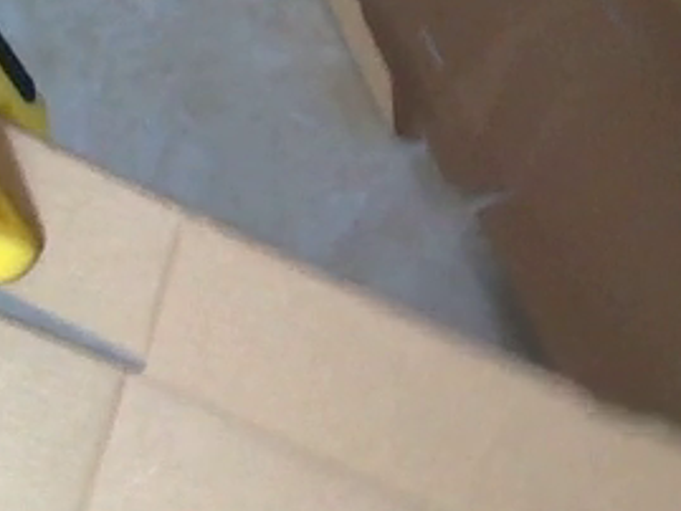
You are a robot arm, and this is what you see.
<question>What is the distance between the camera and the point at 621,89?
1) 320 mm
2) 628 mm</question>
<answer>2)</answer>
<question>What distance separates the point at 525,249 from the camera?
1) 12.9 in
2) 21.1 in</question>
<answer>2)</answer>
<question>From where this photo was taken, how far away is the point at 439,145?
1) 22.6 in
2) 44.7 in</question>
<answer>1)</answer>
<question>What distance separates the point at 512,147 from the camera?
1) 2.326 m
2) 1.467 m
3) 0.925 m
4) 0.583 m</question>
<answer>4)</answer>
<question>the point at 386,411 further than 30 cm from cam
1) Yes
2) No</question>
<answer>2)</answer>
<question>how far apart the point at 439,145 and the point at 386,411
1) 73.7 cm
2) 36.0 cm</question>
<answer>2)</answer>
